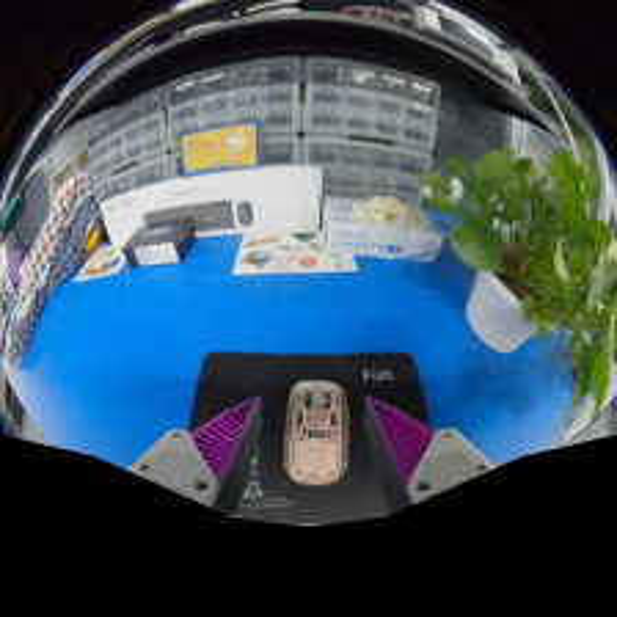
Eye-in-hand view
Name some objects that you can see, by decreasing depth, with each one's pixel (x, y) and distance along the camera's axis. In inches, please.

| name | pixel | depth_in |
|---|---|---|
| clear plastic drawer cabinet | [356, 169] | 17.6 |
| sticker sheet | [290, 254] | 16.9 |
| clear plastic drawer cabinet | [285, 150] | 16.1 |
| small black box | [169, 241] | 14.9 |
| yellow box | [227, 147] | 13.4 |
| black mouse pad | [227, 378] | 10.1 |

